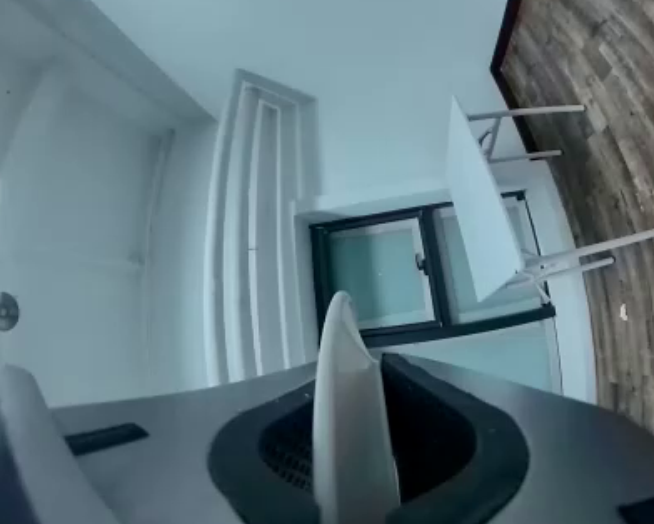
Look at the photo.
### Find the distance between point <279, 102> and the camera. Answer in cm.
~182.2 centimetres.

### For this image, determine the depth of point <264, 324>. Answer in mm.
~1576 millimetres.

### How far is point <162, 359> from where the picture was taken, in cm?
~181.2 centimetres.

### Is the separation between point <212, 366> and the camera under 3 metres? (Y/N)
Y.

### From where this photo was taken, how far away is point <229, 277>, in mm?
~1382 millimetres.

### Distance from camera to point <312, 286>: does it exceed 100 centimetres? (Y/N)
Y.

